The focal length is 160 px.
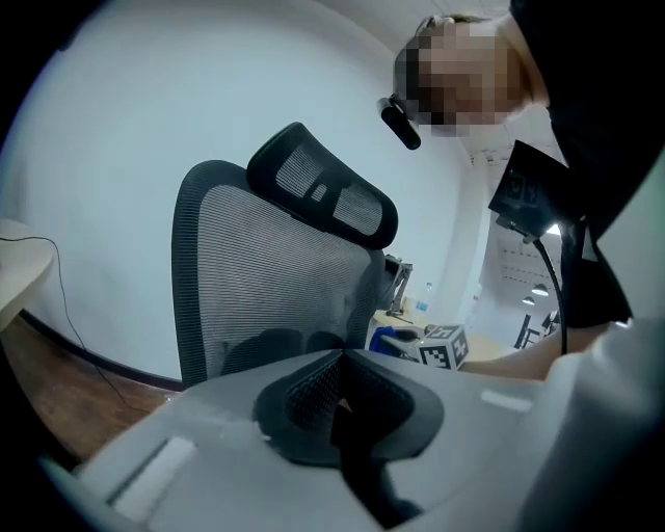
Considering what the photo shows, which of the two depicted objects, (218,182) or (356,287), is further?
(356,287)

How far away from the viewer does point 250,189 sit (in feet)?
0.75

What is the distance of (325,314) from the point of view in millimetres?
345

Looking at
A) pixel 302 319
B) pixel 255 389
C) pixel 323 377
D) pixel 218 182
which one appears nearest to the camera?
pixel 255 389

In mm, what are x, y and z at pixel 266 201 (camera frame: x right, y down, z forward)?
(-120, -117, 249)

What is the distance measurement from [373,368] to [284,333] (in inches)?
9.67

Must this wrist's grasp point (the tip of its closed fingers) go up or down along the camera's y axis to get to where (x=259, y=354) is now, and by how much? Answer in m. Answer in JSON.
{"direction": "down", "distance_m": 0.106}

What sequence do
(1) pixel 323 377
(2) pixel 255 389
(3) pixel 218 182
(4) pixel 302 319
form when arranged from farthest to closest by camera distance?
(4) pixel 302 319, (3) pixel 218 182, (1) pixel 323 377, (2) pixel 255 389

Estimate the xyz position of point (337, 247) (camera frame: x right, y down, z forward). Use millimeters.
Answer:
(4, -46, 357)

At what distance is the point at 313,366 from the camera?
0.08 m

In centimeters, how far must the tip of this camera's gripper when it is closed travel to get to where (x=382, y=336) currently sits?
30.2

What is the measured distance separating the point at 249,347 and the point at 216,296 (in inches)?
4.20

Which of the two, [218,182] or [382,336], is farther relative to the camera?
[382,336]

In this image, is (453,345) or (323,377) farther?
(453,345)

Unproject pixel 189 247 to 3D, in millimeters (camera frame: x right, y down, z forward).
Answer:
(-214, -30, 181)

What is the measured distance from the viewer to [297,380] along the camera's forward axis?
0.07 meters

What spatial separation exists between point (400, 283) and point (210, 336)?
2.570 ft

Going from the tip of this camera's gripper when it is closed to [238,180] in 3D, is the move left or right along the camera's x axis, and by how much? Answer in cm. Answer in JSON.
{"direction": "left", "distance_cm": 16.9}

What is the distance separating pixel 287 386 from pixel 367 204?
378 mm

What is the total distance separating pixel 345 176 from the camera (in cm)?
31.5

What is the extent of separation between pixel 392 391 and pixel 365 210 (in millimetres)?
362

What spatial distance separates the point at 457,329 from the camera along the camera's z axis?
0.24m

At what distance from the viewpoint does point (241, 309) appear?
0.764 feet

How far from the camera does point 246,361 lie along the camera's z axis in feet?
0.77

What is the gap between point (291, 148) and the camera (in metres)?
0.22

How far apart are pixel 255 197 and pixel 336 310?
0.29 meters

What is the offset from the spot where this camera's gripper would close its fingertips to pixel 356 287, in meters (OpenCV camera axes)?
(0.048, -0.003, 0.294)
